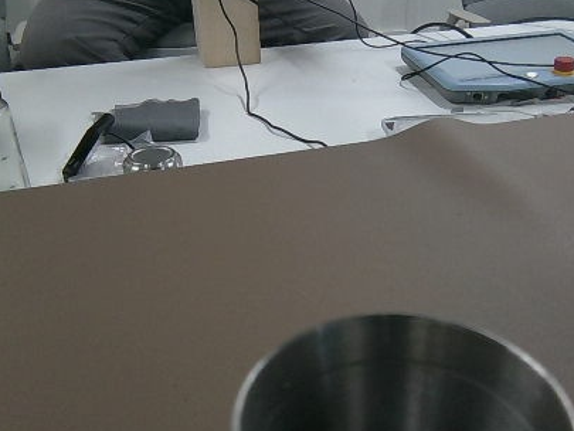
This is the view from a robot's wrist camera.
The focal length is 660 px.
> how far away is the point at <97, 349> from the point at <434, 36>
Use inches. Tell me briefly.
About 39.2 inches apart.
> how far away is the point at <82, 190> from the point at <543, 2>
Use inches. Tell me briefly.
About 78.0 inches apart.
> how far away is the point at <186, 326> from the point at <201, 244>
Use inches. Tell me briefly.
About 3.1 inches apart.
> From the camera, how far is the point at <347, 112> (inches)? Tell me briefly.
34.9 inches, roughly.
